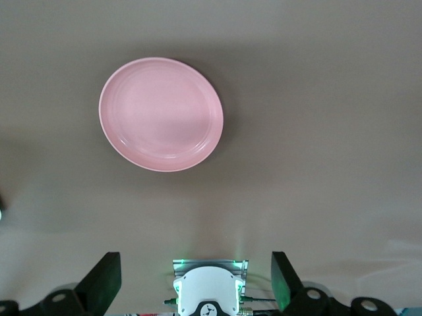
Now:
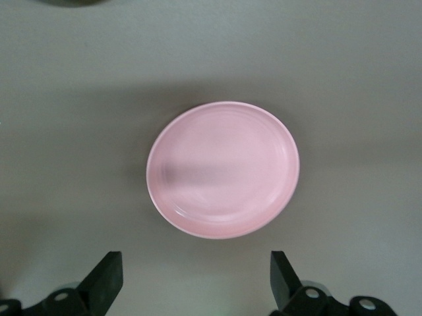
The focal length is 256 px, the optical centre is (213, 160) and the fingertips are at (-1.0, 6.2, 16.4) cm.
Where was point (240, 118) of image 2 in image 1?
[172, 72]
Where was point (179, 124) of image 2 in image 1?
[120, 75]
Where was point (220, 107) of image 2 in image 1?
[153, 62]
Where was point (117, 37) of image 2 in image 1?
out of view
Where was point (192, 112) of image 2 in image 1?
[129, 65]
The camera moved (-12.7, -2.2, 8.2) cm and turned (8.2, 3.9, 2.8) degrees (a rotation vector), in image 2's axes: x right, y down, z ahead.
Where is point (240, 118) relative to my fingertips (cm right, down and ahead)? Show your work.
Match in image 1: (172, 72)
Lens distortion: small
With the camera's turn undone = (172, 72) rotated by (-8.2, -3.9, -2.8) degrees = (152, 113)
Parallax in x = 152 − 240 = -88 px
Pixels from centre = 152 − 213 = -61 px
Depth = (focal length × move right − pixels from centre × move ahead) / parallax = (256 × (-12.7) − (-61) × 8.2) / (-88) = (-3251.2 − (-500.2)) / (-88) = -2751 / (-88) = 31.3 cm
Right of the camera = (x − centre x) × depth / focal length = (240 − 213) × 31.3 / 256 = 3.3 cm
Down from the camera = (y − centre y) × depth / focal length = (118 − 160) × 31.3 / 256 = -5.1 cm
From the fingertips = (right, down, depth) − fingertips = (3.3, -5.1, 31.3) − (-1.0, 6.2, 16.4) = (4.3, -11.3, 14.9) cm
If I closed now, would that point be between the fingertips? no
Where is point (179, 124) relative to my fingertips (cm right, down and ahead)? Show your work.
Match in image 1: (120, 75)
Lens distortion: small
With the camera's turn undone = (120, 75) rotated by (-8.2, -3.9, -2.8) degrees = (100, 117)
Parallax in x = 100 − 179 = -79 px
Pixels from centre = 100 − 213 = -113 px
Depth = (focal length × move right − pixels from centre × move ahead) / parallax = (256 × (-12.7) − (-113) × 8.2) / (-79) = (-3251.2 − (-926.6)) / (-79) = -2324.6 / (-79) = 29.4 cm
Right of the camera = (x − centre x) × depth / focal length = (179 − 213) × 29.4 / 256 = -3.9 cm
Down from the camera = (y − centre y) × depth / focal length = (124 − 160) × 29.4 / 256 = -4.1 cm
From the fingertips = (right, down, depth) − fingertips = (-3.9, -4.1, 29.4) − (-1.0, 6.2, 16.4) = (-2.9, -10.3, 13.0) cm
If I closed now, would that point be between the fingertips? no
